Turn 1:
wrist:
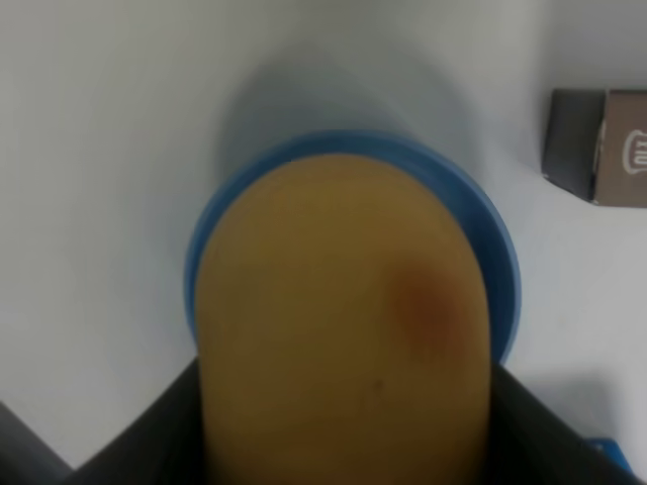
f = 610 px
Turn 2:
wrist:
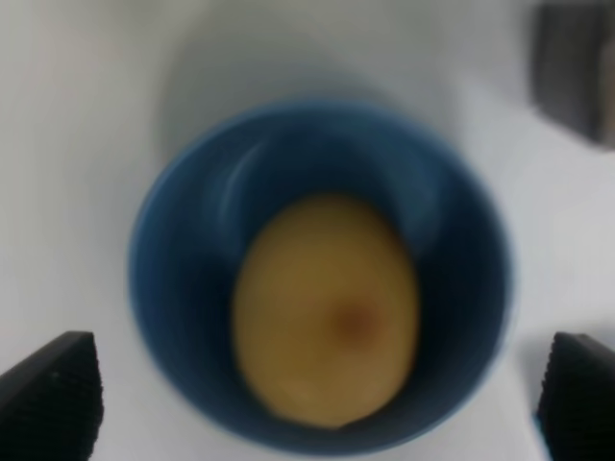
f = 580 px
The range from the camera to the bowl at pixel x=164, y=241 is 19.4 cm.
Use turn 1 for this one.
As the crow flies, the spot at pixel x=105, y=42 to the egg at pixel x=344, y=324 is 20.4 cm.
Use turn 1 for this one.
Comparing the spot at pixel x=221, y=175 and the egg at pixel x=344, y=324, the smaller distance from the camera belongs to the egg at pixel x=344, y=324.
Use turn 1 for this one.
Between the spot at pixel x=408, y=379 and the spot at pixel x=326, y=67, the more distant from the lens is the spot at pixel x=326, y=67.
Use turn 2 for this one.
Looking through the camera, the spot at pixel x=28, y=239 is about 23.0 cm away.
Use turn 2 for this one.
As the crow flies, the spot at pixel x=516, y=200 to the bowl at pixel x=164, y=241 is 12.2 cm.
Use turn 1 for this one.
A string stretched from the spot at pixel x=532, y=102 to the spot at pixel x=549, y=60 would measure 1.6 cm.
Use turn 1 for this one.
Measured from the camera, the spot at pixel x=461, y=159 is 24.4 cm away.
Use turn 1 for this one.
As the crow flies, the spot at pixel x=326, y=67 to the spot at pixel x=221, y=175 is 6.1 cm.
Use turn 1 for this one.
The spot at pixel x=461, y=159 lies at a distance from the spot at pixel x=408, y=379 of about 17.2 cm.
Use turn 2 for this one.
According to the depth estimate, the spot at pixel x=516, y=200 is 20.8 cm from the camera.
